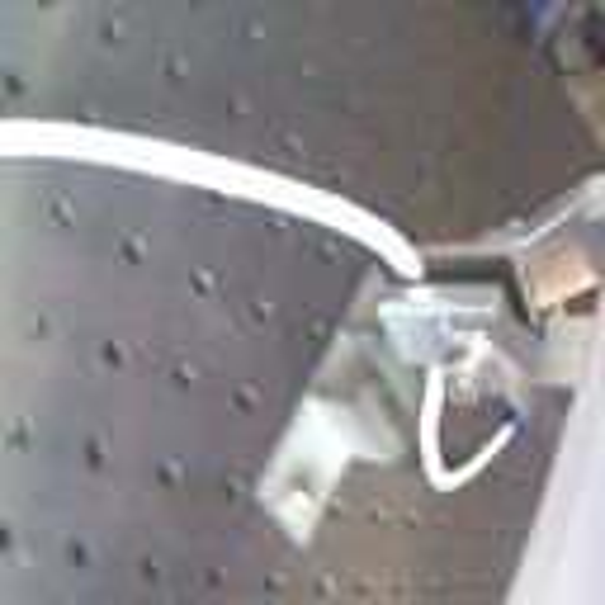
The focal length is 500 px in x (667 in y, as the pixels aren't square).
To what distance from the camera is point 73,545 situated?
0.442 ft

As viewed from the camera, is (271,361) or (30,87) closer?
(30,87)

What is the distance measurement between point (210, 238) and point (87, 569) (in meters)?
0.091

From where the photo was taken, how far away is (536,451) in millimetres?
300

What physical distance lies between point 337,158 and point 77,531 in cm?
14.4

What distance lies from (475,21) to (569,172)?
0.459 feet

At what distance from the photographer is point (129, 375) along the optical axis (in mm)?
148

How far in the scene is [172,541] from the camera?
0.154 meters

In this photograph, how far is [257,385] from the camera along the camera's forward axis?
17.6cm

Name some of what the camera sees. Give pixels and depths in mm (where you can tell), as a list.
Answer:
- cable [243, 177]
- grey bracket [319, 451]: 190 mm

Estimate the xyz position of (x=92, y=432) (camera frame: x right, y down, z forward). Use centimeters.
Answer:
(-6.2, 3.0, 14.0)

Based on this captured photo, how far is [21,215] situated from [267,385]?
94 millimetres

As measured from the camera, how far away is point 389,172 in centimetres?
22.0

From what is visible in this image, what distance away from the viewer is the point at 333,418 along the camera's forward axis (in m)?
0.187

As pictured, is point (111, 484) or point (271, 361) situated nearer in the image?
point (111, 484)

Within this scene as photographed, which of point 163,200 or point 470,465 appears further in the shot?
point 470,465

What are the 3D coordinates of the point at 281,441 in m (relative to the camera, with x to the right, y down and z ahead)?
(-0.006, 0.039, 0.180)

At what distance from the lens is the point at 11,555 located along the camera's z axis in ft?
0.404
